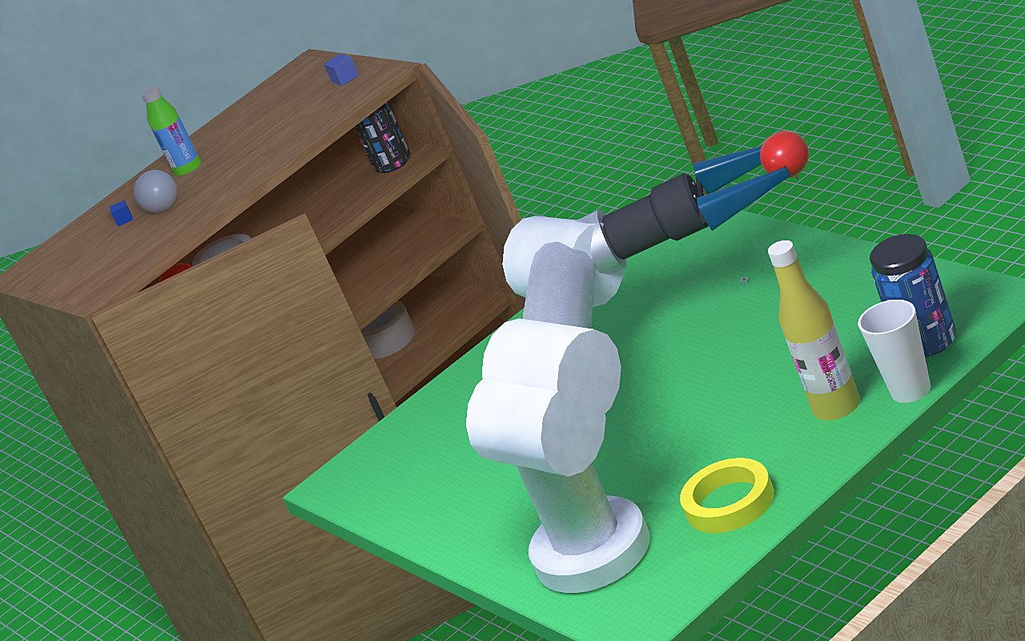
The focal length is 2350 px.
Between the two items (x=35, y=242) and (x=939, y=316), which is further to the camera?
(x=35, y=242)

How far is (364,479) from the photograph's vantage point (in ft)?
10.066

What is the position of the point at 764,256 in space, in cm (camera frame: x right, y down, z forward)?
(34.0, -8.6, 317.4)

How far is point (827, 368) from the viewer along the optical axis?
2767mm

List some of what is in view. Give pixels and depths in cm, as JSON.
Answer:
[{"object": "bottle", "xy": [813, 339], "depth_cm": 274.6}, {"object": "jar", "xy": [915, 285], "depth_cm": 278.5}]

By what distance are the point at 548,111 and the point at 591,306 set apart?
251.1cm

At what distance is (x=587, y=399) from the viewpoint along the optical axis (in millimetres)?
2627

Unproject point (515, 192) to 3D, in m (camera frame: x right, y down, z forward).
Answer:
(0.006, -0.274, 5.043)

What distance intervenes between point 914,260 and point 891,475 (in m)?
1.038

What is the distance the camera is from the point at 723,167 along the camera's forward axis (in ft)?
9.784

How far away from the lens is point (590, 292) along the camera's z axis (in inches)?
112.86

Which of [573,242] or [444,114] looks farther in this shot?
[444,114]

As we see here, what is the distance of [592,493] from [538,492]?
6.3 cm

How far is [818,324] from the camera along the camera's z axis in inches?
107.86

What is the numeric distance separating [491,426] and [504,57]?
2913 mm

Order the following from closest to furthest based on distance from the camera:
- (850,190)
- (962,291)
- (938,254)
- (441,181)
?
(962,291) → (441,181) → (938,254) → (850,190)

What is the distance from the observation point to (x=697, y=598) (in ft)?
8.583

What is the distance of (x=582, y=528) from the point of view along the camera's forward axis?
268.2cm
